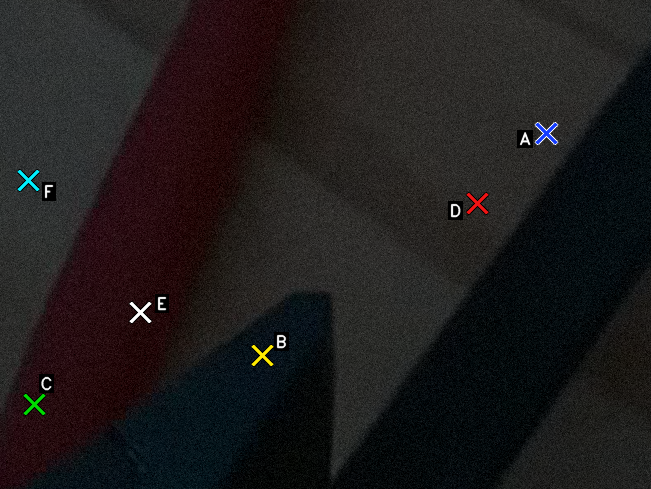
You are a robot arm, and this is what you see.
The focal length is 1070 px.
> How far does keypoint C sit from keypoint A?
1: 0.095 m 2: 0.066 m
1: 0.095 m
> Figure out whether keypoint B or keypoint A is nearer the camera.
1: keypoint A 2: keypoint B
2: keypoint B
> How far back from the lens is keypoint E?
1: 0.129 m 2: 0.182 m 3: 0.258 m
2: 0.182 m
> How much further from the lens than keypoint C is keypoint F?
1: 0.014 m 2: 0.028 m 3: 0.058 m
2: 0.028 m
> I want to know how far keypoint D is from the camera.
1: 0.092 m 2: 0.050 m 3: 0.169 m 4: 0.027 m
3: 0.169 m
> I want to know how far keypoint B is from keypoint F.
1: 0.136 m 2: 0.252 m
1: 0.136 m
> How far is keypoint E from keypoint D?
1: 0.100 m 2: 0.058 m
2: 0.058 m
